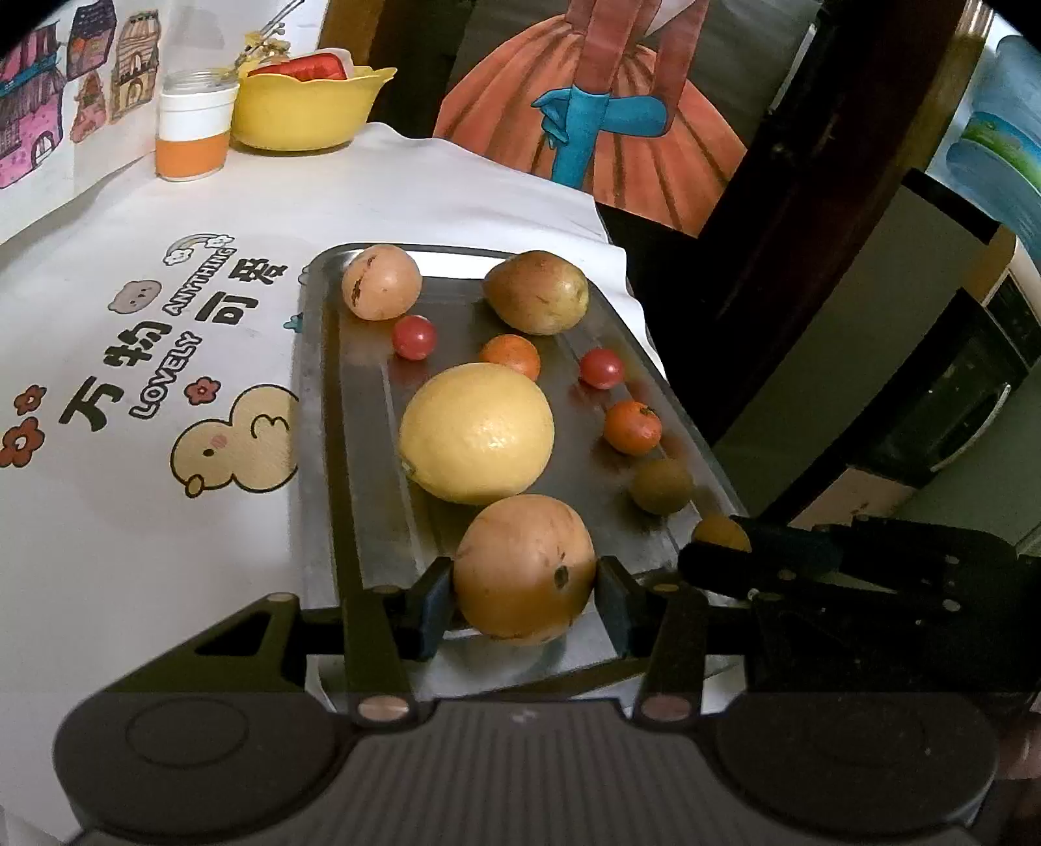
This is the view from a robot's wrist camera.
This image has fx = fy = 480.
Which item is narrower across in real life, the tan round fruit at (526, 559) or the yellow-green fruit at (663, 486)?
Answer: the yellow-green fruit
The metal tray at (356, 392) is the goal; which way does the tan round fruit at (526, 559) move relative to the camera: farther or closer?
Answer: farther
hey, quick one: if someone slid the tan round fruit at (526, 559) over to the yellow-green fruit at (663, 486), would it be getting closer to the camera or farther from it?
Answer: farther
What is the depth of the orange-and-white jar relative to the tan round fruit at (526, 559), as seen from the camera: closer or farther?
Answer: farther
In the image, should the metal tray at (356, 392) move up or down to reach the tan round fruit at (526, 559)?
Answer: down
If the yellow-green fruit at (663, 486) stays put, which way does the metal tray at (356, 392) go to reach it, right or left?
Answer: right
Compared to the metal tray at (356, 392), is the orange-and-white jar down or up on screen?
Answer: up
